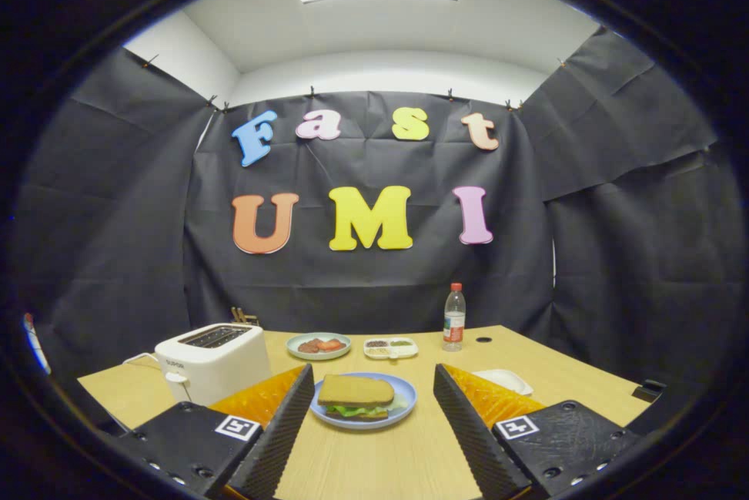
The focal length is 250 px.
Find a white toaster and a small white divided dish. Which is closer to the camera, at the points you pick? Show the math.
White toaster: at (212, 360), depth ~ 22.3 cm
Small white divided dish: at (390, 348), depth ~ 69.8 cm
Comparison: 22.3 < 69.8
Closer to the camera: white toaster
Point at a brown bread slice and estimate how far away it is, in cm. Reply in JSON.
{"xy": [355, 390], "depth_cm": 36.5}
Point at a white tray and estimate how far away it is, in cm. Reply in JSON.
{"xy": [503, 379], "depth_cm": 41.7}
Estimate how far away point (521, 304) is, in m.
1.042
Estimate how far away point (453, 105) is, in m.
1.076
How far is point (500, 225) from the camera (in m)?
1.058
